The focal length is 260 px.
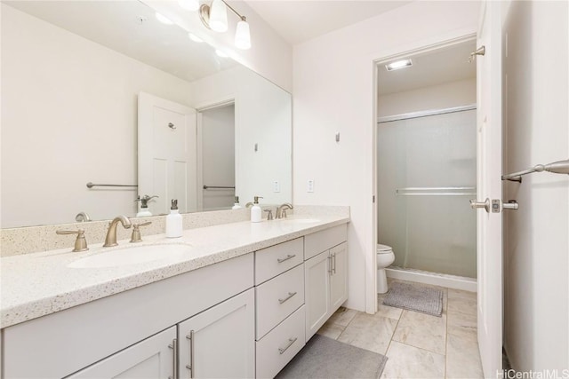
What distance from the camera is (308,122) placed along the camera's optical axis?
7.65 feet

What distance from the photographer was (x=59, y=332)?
562mm

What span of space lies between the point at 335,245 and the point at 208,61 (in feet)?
4.99

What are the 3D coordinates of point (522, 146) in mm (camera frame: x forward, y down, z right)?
(1128, -190, 1038)

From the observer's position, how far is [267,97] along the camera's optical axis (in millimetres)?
2172

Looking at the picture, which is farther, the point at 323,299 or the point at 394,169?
the point at 394,169

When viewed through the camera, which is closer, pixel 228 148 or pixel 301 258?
pixel 301 258

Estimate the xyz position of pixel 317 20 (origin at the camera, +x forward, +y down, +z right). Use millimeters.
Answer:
(2068, -1352, 267)

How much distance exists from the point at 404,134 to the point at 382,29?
141 cm

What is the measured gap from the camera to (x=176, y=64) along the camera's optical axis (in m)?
1.49

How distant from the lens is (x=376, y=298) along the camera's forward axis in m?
2.06

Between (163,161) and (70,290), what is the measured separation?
37.7 inches

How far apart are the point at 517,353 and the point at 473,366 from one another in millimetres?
289

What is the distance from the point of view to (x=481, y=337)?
1.39 m

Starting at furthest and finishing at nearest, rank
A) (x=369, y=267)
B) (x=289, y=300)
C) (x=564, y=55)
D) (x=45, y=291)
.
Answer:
(x=369, y=267) > (x=289, y=300) > (x=564, y=55) > (x=45, y=291)

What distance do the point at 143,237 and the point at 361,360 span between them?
4.48 feet

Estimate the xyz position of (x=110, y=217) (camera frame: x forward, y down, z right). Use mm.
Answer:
(1156, 127, -777)

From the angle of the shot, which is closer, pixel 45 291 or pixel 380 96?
pixel 45 291

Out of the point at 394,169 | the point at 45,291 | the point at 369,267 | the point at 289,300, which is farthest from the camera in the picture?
the point at 394,169

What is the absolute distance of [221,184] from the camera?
177 cm

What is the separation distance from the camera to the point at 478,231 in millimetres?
1551

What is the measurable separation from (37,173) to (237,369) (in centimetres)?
106

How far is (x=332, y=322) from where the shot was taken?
1919mm
